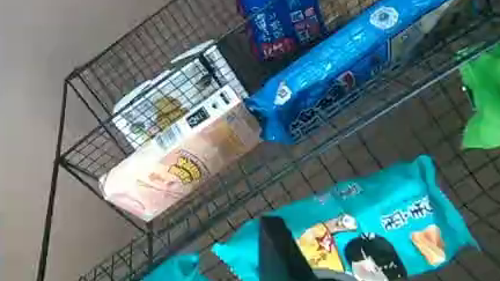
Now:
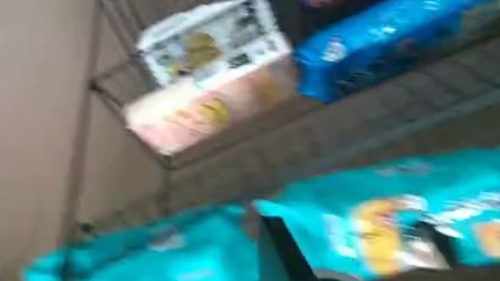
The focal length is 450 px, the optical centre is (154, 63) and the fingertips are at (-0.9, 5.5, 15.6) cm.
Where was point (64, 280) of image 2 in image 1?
out of view
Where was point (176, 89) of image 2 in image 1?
[143, 153]
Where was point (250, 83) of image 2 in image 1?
[211, 137]
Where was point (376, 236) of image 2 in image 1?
[319, 261]
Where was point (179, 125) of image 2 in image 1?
[153, 188]
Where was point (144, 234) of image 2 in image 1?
out of view
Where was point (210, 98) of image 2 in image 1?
[176, 157]
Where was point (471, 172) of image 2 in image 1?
[394, 186]
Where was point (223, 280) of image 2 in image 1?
out of view
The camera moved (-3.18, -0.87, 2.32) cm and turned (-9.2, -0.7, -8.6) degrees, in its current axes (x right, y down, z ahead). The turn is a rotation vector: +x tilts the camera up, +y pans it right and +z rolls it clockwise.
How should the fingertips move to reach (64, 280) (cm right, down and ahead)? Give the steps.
Same point in image 1: out of view, so can't triangulate
Depth: about 22.7 cm
Right of the camera: about -4.6 cm
Down from the camera: about 11.1 cm
From the fingertips = (right, down, depth) - fingertips = (-4.6, 11.1, 22.7) - (-0.9, 5.5, 15.6) = (-3.7, 5.6, 7.1) cm
Between the fingers? no
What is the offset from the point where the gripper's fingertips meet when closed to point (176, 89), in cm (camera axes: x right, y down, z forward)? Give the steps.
Same point in image 1: (143, 153)
Lens distortion: small
Corrected for the turn = (143, 153) rotated by (9.2, 0.7, 8.6) degrees = (141, 78)
Parallax in x = 141 - 176 = -35 px
Pixels from centre = 141 - 154 = -13 px
Depth = (focal length * move right - pixels from centre * move ahead) / parallax = (450 * (-3.18) - (-13) * 2.32) / (-35) = (-1431 - (-30.16)) / (-35) = -1400.84 / (-35) = 40.0 cm
Right of the camera = (x - centre x) * depth / focal length = (176 - 154) * 40.0 / 450 = 2.0 cm
Down from the camera = (y - centre y) * depth / focal length = (89 - 63) * 40.0 / 450 = 2.3 cm
From the fingertips = (right, down, depth) - fingertips = (2.0, 2.3, 40.0) - (-0.9, 5.5, 15.6) = (2.9, -3.2, 24.4) cm
Between the fingers? no
